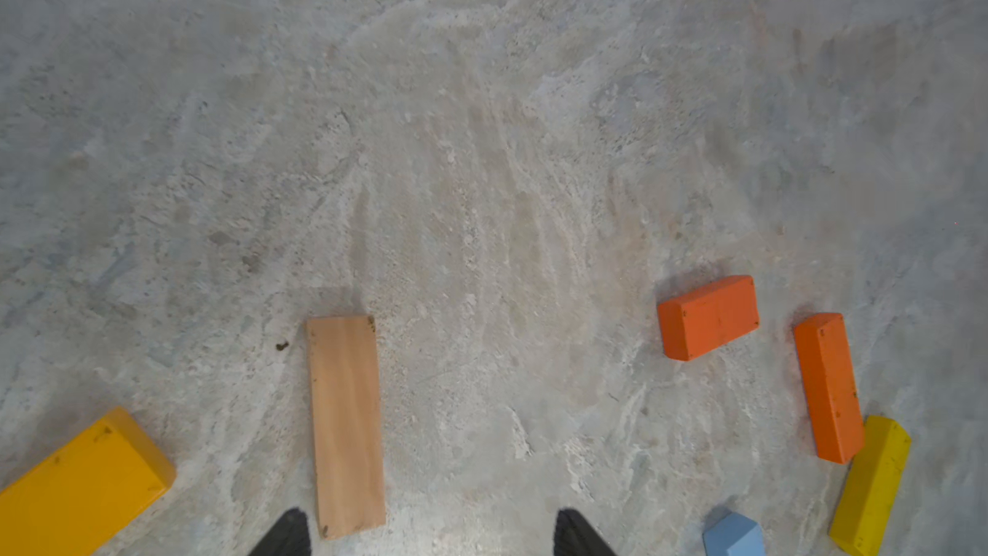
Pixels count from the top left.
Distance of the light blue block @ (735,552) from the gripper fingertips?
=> 23.3 cm
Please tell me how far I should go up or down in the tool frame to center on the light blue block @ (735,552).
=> down 13.8 cm
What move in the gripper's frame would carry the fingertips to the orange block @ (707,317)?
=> right 14.7 cm, down 2.4 cm, forward 13.0 cm
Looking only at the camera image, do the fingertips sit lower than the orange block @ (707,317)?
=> yes
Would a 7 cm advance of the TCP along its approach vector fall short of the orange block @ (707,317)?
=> yes
